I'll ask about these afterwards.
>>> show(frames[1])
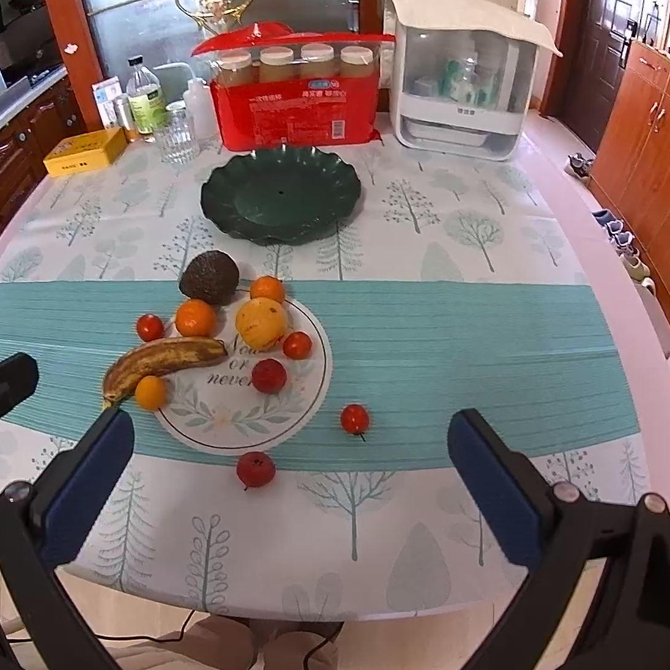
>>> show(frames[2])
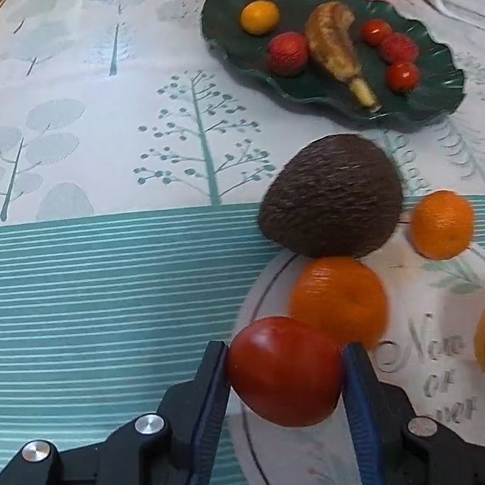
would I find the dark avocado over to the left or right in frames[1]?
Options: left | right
left
